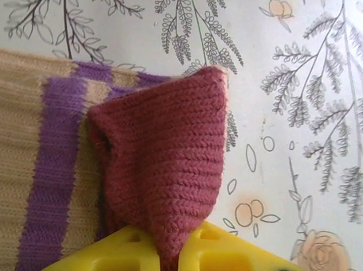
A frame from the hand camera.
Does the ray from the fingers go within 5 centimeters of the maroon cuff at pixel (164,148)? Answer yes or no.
yes

